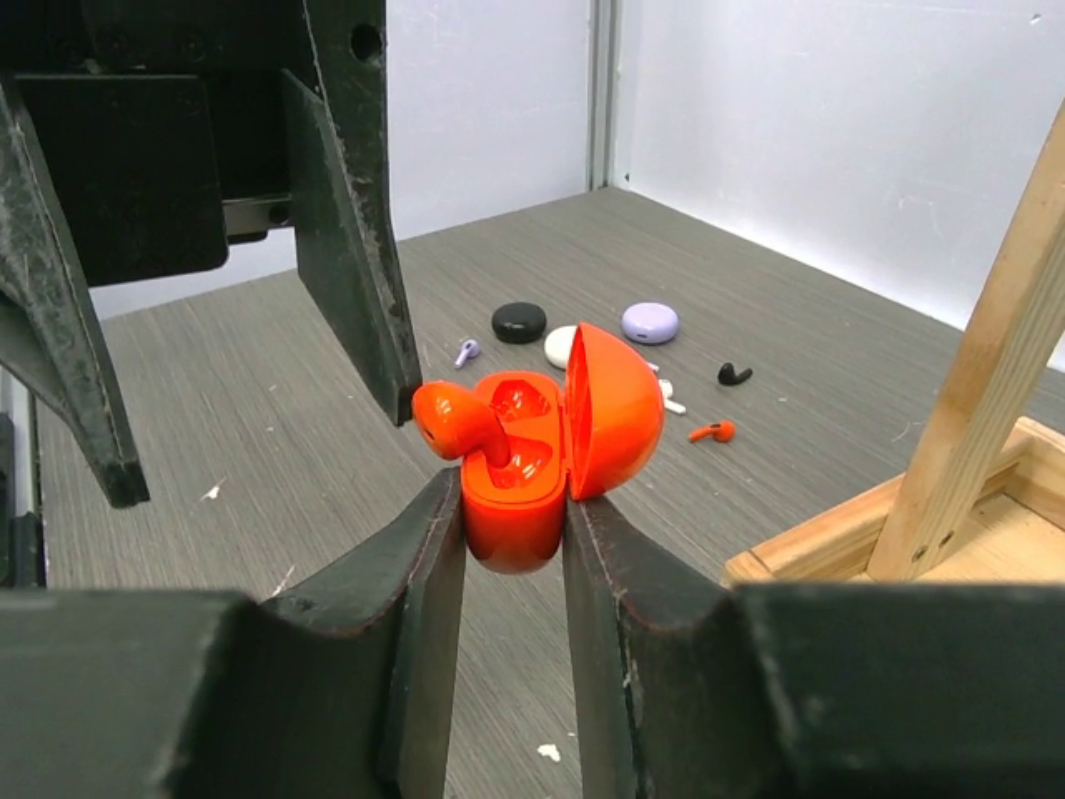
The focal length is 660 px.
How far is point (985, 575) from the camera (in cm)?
35.5
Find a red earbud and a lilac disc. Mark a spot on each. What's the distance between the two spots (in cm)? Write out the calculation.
Red earbud: pixel (460, 425), depth ≈ 12.7 cm
Lilac disc: pixel (649, 323), depth ≈ 55.8 cm
Gap across the image ≈ 14.1 cm
Depth gap = 55.8 - 12.7 = 43.1 cm
Distance = √(gap across the image² + depth gap²) = √(14.1² + 43.1²) = 45.3 cm
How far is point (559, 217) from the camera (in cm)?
81.5
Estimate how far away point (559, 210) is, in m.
0.832
